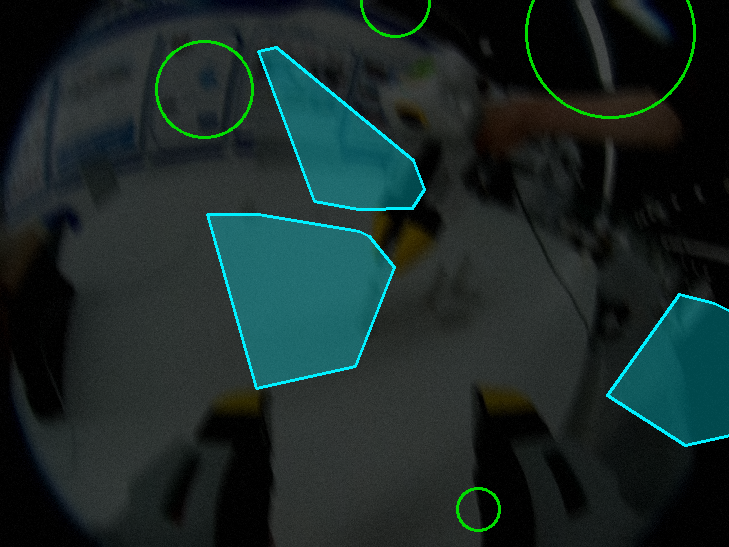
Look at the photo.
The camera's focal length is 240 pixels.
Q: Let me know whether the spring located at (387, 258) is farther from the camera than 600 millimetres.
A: no
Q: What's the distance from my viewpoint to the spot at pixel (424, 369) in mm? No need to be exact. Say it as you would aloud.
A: two hundred thirty-one millimetres
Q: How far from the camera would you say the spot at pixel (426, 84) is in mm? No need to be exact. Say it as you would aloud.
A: one hundred twenty-four millimetres
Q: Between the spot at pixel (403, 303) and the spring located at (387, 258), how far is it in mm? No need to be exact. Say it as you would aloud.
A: one hundred twelve millimetres
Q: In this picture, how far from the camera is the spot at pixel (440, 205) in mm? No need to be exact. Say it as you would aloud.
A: one hundred eighty-three millimetres
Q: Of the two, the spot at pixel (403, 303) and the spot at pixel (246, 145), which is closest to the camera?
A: the spot at pixel (403, 303)
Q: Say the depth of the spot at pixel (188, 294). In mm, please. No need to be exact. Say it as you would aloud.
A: two hundred thirty-six millimetres
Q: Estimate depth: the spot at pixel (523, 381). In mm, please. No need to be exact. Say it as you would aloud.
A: two hundred thirty-three millimetres
